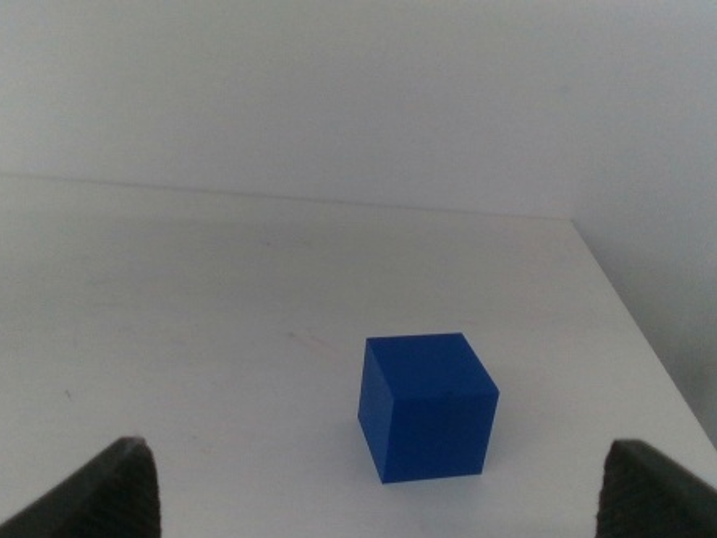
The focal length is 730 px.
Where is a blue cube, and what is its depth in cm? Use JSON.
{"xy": [426, 404], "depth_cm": 32.8}
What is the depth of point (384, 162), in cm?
63.4
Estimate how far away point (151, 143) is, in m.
0.63
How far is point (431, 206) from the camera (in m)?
0.66
